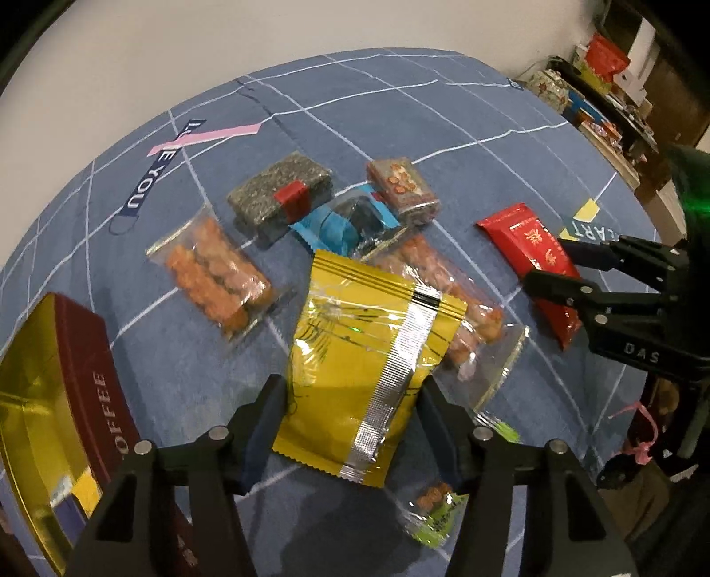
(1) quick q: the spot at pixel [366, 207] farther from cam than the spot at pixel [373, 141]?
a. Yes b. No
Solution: b
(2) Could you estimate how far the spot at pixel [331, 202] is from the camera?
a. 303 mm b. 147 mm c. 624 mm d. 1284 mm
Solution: b
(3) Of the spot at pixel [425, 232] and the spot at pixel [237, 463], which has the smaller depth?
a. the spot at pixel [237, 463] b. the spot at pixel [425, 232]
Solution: a
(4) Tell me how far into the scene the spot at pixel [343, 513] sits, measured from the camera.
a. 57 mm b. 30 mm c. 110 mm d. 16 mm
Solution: c
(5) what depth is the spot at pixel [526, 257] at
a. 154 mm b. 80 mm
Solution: a
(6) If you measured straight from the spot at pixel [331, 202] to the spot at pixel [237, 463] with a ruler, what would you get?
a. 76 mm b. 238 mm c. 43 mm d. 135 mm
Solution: d
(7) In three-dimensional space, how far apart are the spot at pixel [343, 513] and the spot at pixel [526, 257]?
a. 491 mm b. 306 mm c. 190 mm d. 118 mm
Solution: c
